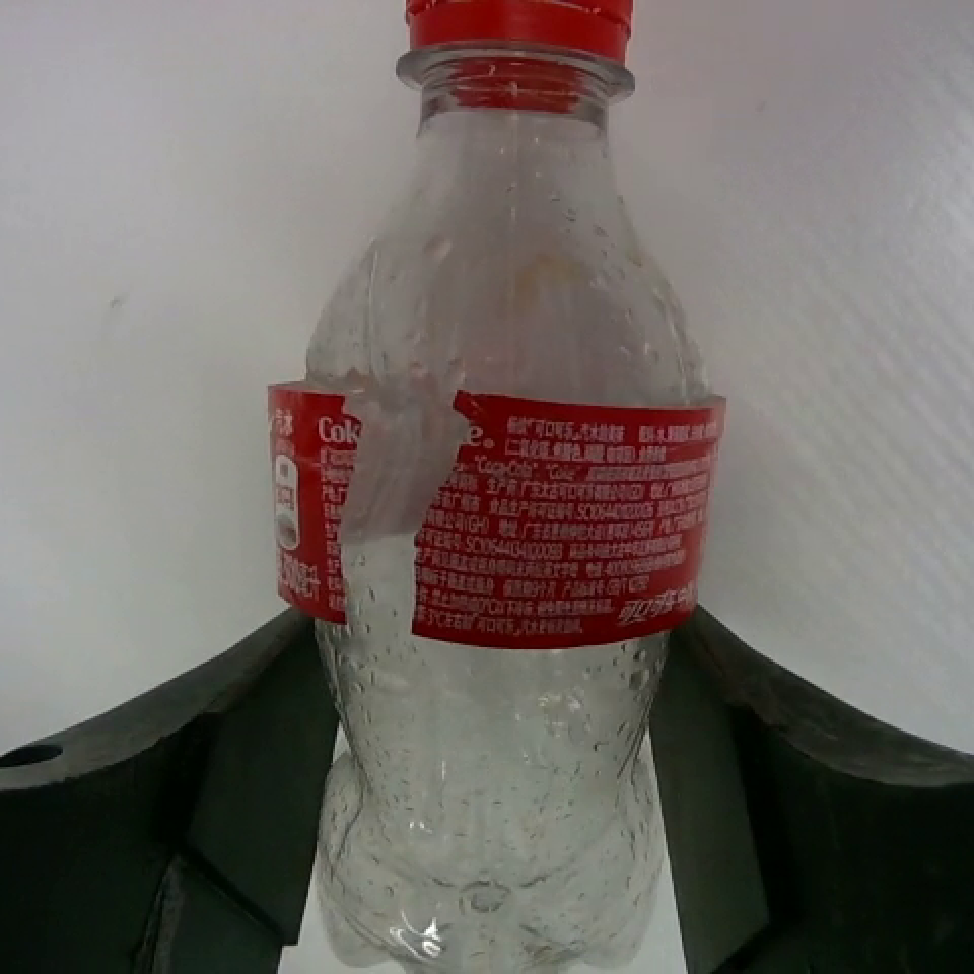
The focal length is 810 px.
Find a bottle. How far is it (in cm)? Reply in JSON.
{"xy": [500, 431], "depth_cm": 9.4}
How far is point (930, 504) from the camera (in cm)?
14.5
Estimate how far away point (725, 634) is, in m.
0.111
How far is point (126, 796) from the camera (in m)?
0.064
